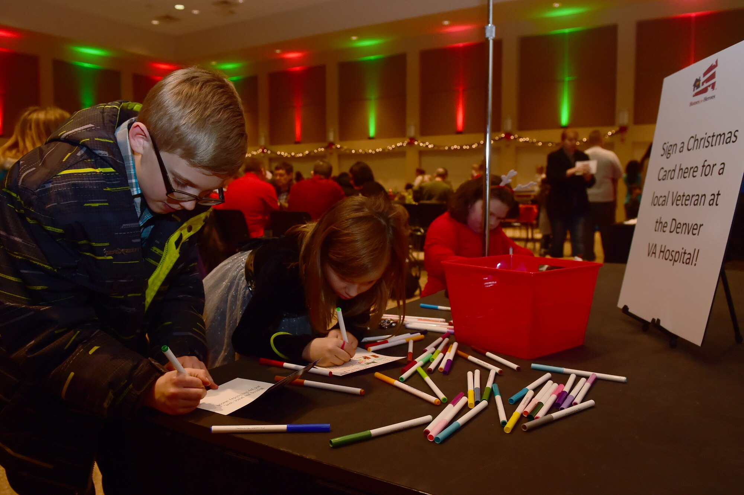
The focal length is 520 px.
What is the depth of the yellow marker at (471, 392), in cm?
89.6
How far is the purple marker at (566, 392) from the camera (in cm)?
91.1
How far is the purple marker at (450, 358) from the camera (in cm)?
109.2
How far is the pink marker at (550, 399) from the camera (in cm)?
87.5
